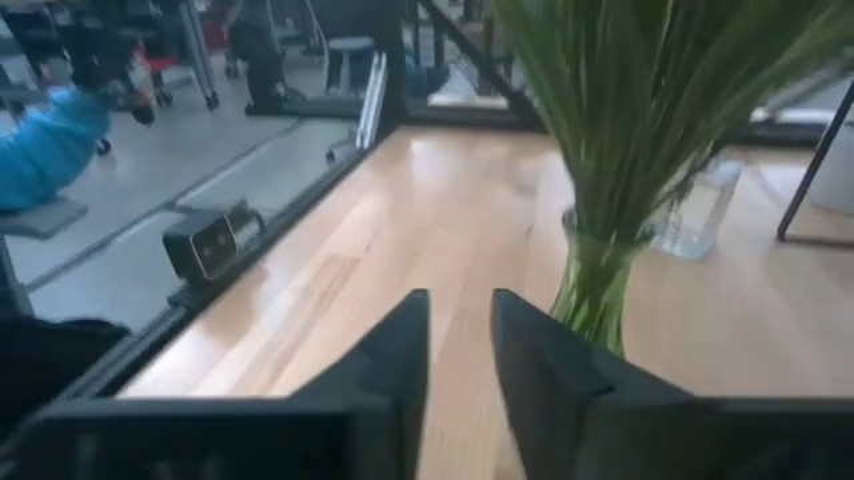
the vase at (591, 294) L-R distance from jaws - right: 6 cm
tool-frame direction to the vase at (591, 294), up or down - down
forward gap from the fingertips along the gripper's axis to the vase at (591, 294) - 7 cm
